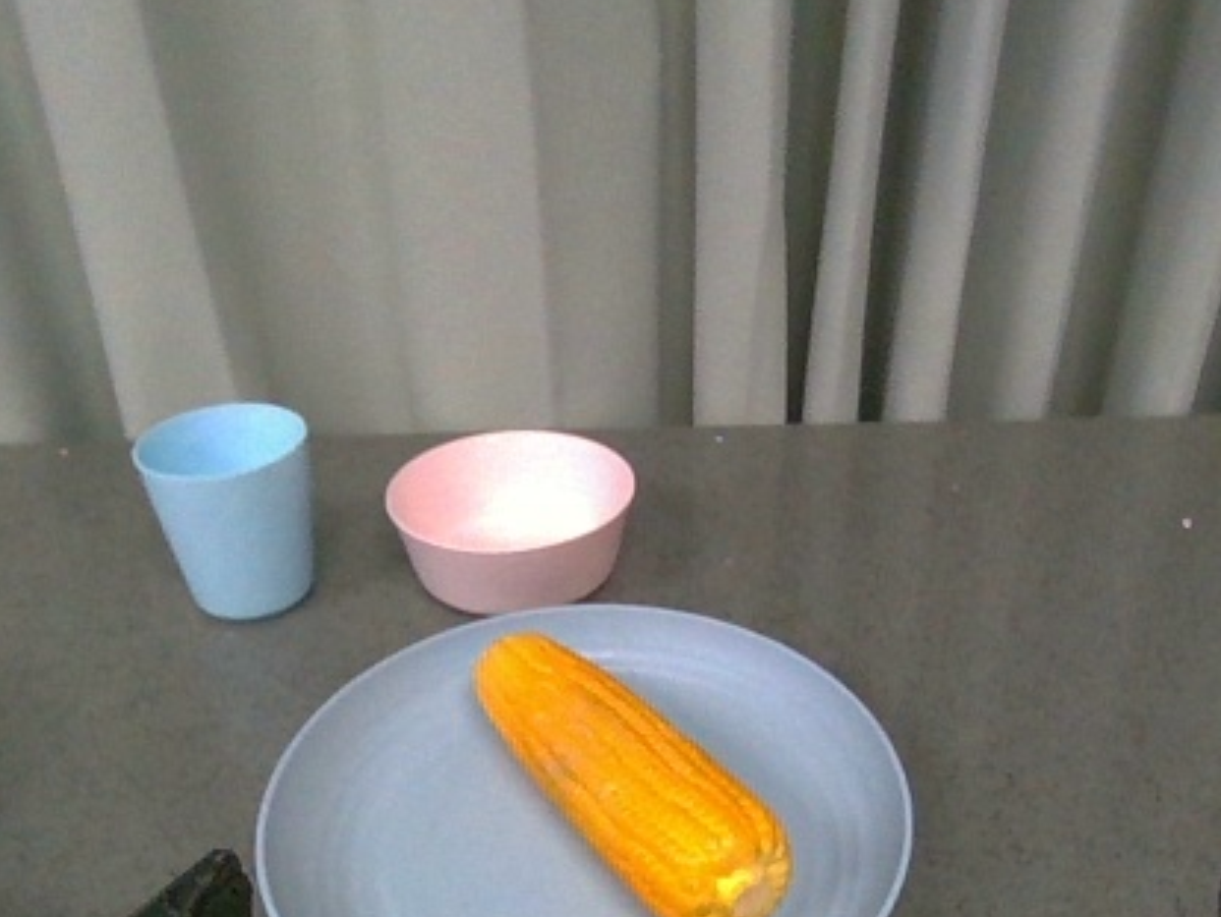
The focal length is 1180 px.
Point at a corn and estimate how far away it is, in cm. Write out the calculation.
Location: (632, 782)
Opposite edges: (579, 833), (679, 733)
Span in pixels = √((679 − 579)² + (833 − 733)²) = 141 px
True span ≈ 4.8 cm
Distance from the camera = focal length × true span / span in pixels = 1180 × 4.8 / 141 = 40.2 cm
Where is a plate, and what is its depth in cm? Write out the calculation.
Location: (458, 900)
Opposite edges: (255, 843), (912, 843)
Span in pixels = 912 − 255 = 657 px
True span ≈ 21.8 cm
Distance from the camera = focal length × true span / span in pixels = 1180 × 21.8 / 657 = 39.2 cm
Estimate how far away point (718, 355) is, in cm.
70.1
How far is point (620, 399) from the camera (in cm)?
73.2
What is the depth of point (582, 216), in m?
0.654
